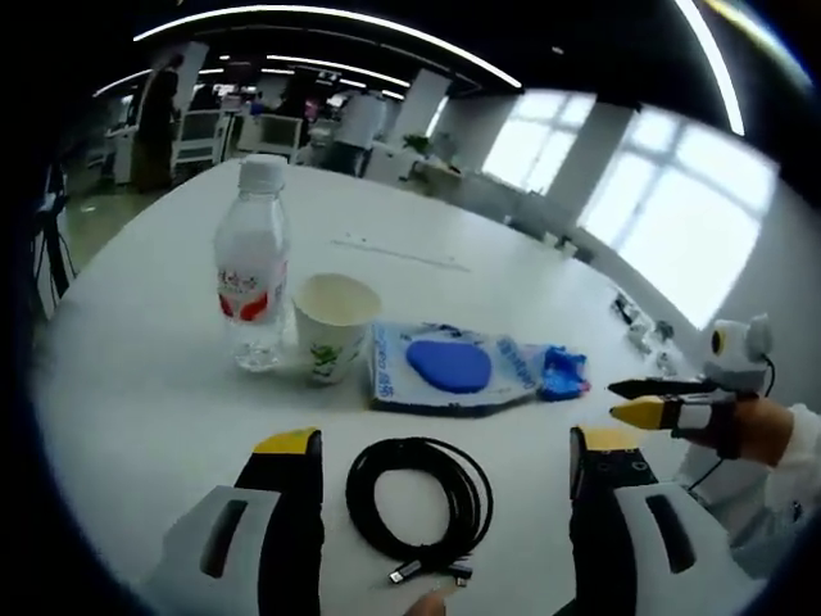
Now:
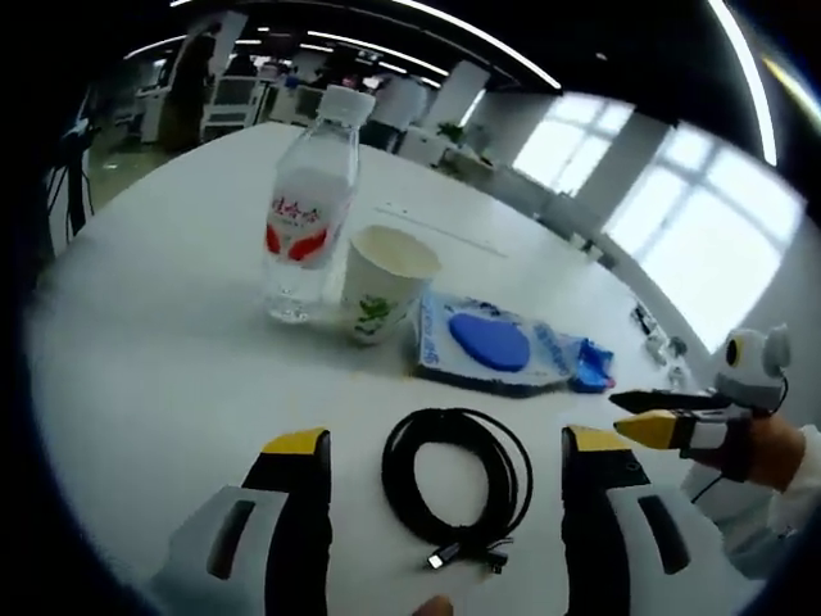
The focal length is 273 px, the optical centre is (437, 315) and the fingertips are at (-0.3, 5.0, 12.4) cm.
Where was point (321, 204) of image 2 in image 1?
[258, 270]
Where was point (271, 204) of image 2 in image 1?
[217, 275]
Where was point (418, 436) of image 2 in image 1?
[379, 466]
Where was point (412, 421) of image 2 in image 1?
[370, 453]
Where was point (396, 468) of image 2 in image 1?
[358, 496]
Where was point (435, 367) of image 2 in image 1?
[390, 400]
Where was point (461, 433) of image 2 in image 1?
[423, 459]
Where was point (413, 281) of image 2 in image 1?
[352, 328]
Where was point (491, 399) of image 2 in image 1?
[452, 423]
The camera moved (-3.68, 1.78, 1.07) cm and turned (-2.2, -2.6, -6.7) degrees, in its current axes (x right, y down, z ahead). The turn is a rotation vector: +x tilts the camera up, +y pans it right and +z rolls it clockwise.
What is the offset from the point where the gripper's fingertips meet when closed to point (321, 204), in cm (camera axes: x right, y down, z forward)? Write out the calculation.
In image 1: (258, 270)
Lens distortion: too large to triangulate
Estimated depth ~ 13.9 cm
Right of the camera ~ -6.8 cm
Down from the camera ~ -6.5 cm
From the fingertips = (right, down, depth) - fingertips = (-6.8, -6.5, 13.9) - (-0.3, 5.0, 12.4) = (-6.5, -11.5, 1.5) cm
Between the fingers? no
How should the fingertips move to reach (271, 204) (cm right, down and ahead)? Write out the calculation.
In image 1: (217, 275)
Lens distortion: too large to triangulate
Estimated depth ~ 13.6 cm
Right of the camera ~ -10.3 cm
Down from the camera ~ -6.9 cm
From the fingertips = (right, down, depth) - fingertips = (-10.3, -6.9, 13.6) - (-0.3, 5.0, 12.4) = (-10.0, -11.9, 1.2) cm
Between the fingers? no
